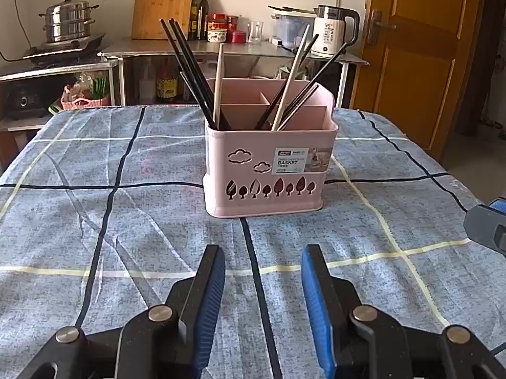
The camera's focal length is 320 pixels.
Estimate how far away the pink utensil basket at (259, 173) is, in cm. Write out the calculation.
True size ~ 14.2 cm
Opposite edges: (206, 146), (330, 153)
Size in the image = sqrt((330 - 206)**2 + (153 - 146)**2) = 124 px
Distance from the camera = focal length * true size / size in the image = 320 * 14.2 / 124 = 36.6 cm
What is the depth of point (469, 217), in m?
0.134
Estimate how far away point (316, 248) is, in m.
0.118
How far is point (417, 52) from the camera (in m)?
1.496
